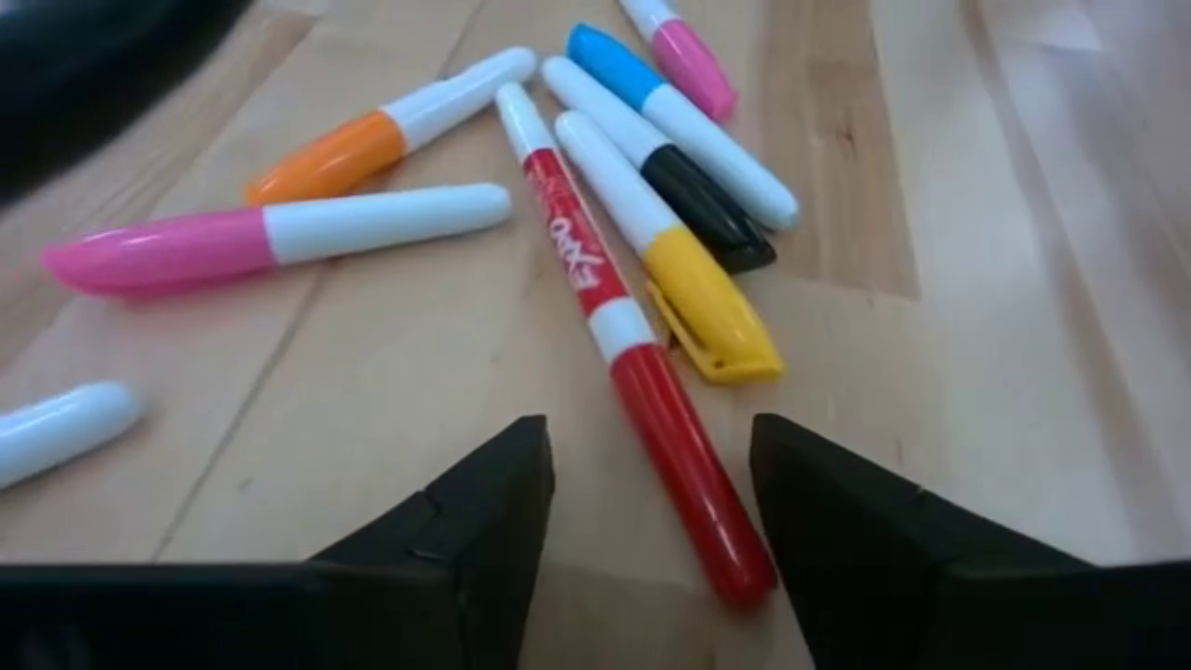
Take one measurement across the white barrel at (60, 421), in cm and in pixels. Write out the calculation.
Physical size ≈ 1.0 cm
Opposite edges: (50, 398), (75, 456)
Apparent size = √((75 − 50)² + (456 − 398)²) = 63 px
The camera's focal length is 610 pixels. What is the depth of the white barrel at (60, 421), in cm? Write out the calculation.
Distance = focal length × physical size / apparent size = 610 × 1.0 / 63 = 9.7 cm
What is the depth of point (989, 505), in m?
0.107
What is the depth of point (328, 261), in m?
0.124
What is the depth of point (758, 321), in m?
0.116
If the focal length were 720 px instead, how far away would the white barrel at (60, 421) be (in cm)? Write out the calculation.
Distance = focal length × physical size / apparent size = 720 × 1.0 / 63 = 11.4 cm
